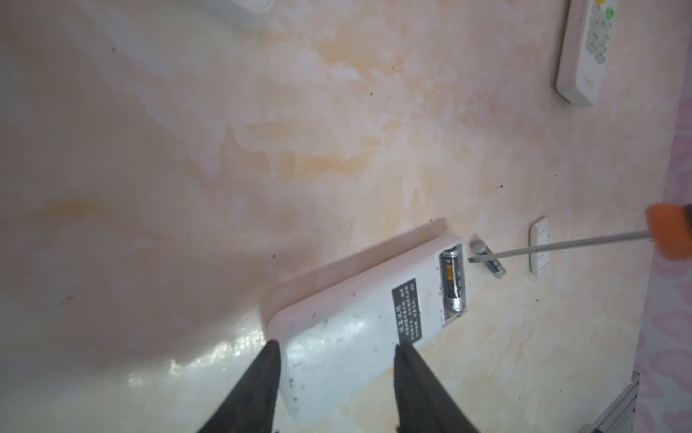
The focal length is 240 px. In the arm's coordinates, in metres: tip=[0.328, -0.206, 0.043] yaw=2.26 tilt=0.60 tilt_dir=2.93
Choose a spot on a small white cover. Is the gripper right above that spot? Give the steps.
Small white cover: pixel (540, 261)
Spot straight below the gripper: (315, 331)
Error right in the picture ≈ 0.244 m
Error up in the picture ≈ -0.006 m (as if seen from straight overhead; perspective puts the point's pixel above the landing spot)
Picture right, in the arm's axes = (cos(yaw), sin(yaw)) = (cos(2.26), sin(2.26)) = (-0.636, 0.772)
Picture up, in the arm's axes = (-sin(yaw), cos(yaw)) = (-0.772, -0.636)
Move = error right × picture right + error up × picture up = 0.244 × (-0.636, 0.772) + (-0.006) × (-0.772, -0.636) = (-0.151, 0.192) m
New position = tip + move = (0.328, -0.206) + (-0.151, 0.192) = (0.177, -0.014) m
Length of the move = √((-0.151)² + 0.192²) = 0.244 m
Lined up (within 0.02 m)? 0.244 ≥ 0.02, so no
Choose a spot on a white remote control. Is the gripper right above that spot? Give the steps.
White remote control: pixel (348, 337)
Spot straight below the gripper: (315, 331)
Error right in the picture ≈ 0.018 m
Error up in the picture ≈ -0.007 m
Picture right, in the arm's axes = (cos(yaw), sin(yaw)) = (cos(2.26), sin(2.26)) = (-0.636, 0.772)
Picture up, in the arm's axes = (-sin(yaw), cos(yaw)) = (-0.772, -0.636)
Move = error right × picture right + error up × picture up = 0.018 × (-0.636, 0.772) + (-0.007) × (-0.772, -0.636) = (-0.006, 0.018) m
New position = tip + move = (0.328, -0.206) + (-0.006, 0.018) = (0.322, -0.188) m
Length of the move = √((-0.006)² + 0.018²) = 0.019 m
Lined up (within 0.02 m)? 0.019 < 0.02, so yes
